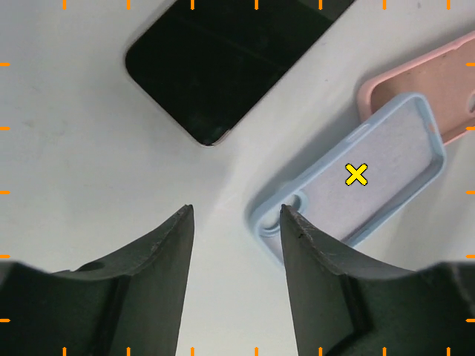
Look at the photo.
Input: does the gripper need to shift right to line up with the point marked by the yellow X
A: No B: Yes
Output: B
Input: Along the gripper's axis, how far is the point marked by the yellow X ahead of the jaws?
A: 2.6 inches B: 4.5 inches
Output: A
